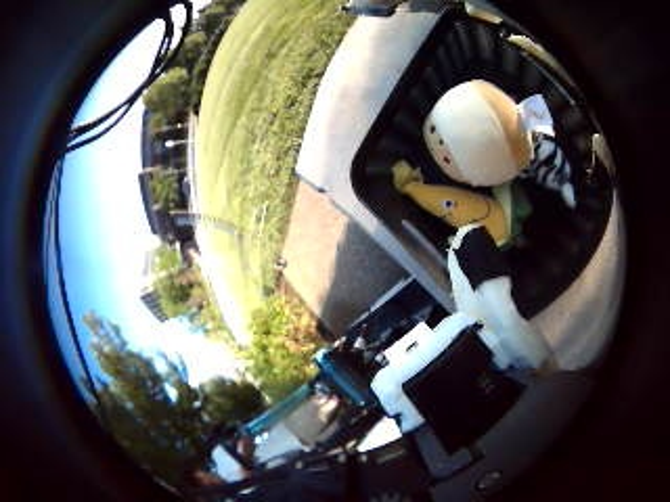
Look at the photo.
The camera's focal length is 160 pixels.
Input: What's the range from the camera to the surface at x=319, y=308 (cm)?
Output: ~172.4 centimetres
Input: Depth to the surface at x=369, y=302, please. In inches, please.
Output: ~46.5 inches
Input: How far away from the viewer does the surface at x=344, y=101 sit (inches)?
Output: ~11.3 inches
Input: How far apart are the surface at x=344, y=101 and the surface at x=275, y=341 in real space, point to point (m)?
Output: ~2.153 metres
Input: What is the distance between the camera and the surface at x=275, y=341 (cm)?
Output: ~166.4 centimetres
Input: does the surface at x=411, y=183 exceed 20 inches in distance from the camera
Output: No
